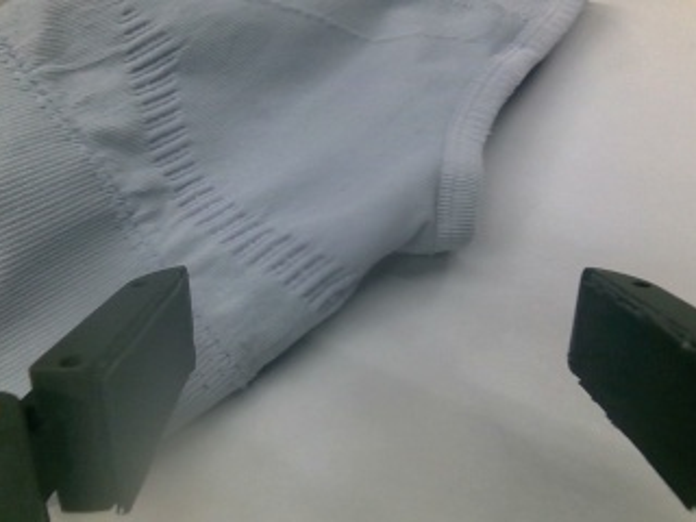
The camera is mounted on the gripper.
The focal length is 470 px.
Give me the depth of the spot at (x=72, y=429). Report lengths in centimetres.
approximately 6.2 cm
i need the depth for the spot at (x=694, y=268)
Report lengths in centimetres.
approximately 15.1 cm
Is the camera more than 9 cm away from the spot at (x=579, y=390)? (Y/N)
Y
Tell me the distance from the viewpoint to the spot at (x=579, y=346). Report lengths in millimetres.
approximately 94 mm
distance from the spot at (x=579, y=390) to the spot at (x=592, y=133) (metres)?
approximately 0.114 m
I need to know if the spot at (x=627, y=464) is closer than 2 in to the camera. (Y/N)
N
